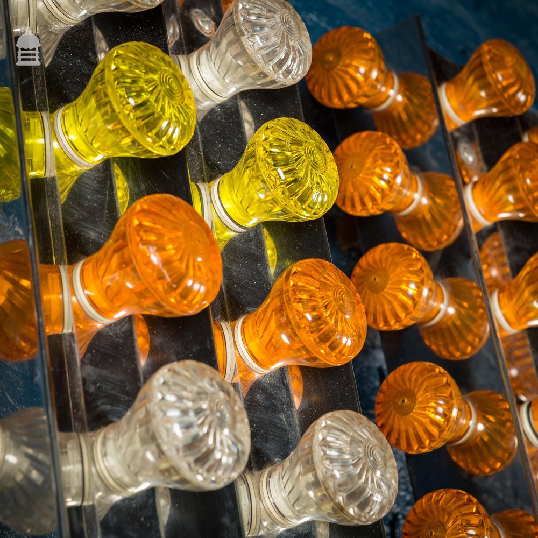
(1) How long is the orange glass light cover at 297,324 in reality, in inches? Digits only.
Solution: 3.1
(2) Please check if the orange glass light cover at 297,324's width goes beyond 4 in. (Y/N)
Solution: N
